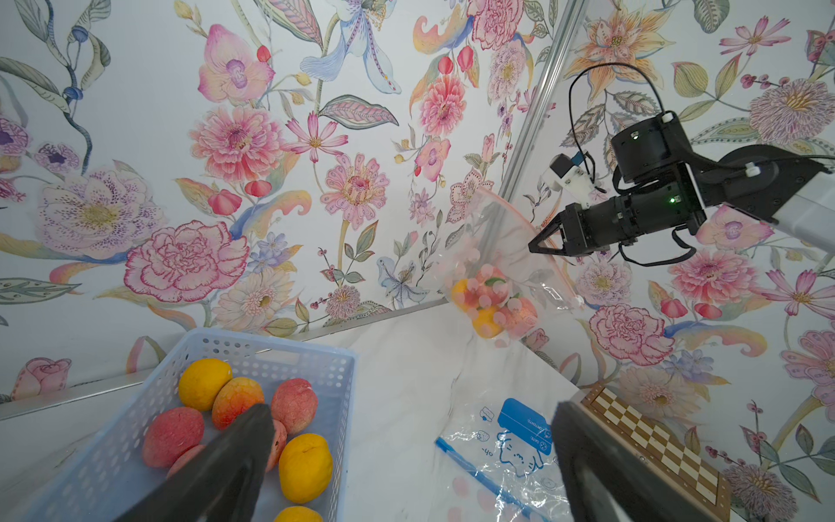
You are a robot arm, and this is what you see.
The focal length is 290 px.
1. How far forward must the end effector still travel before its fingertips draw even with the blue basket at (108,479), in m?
Approx. 0.112 m
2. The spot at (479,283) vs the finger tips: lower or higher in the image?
Higher
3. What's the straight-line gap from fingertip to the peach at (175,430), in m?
Approx. 0.392 m
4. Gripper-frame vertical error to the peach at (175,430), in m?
Down 0.234 m
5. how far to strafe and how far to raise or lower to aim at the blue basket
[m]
Left 0.320 m, down 0.249 m
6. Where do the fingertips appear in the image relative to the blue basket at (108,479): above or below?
Above
